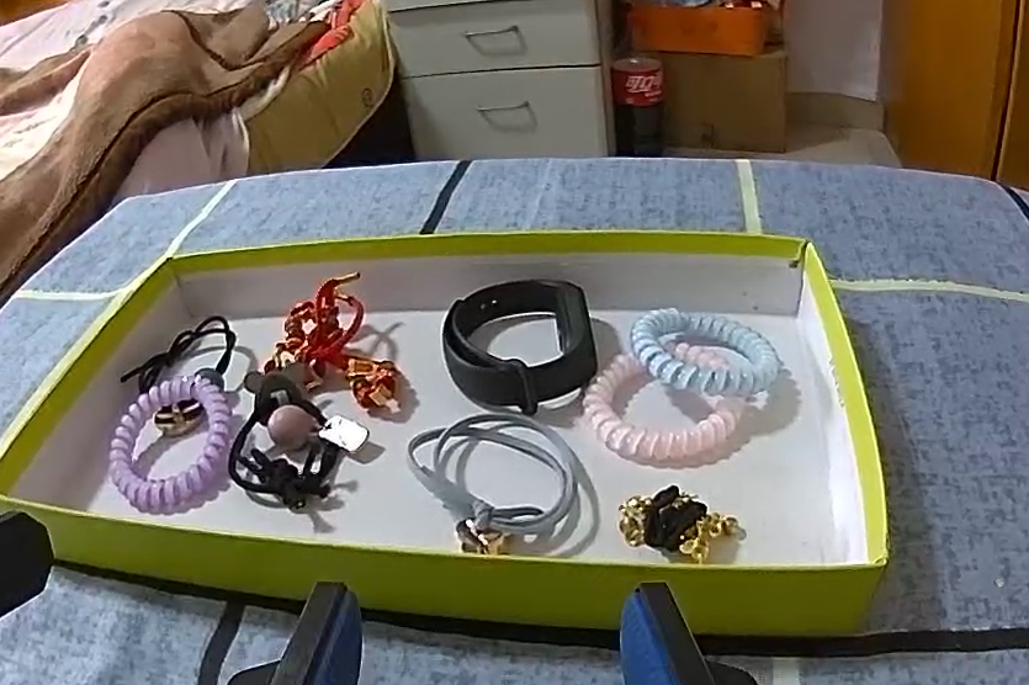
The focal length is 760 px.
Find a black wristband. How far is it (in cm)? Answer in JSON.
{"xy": [493, 380], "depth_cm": 25.1}
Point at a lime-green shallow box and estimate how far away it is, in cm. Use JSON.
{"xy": [795, 473], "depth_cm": 21.9}
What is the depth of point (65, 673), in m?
0.200
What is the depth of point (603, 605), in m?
0.180
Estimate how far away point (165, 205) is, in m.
0.452
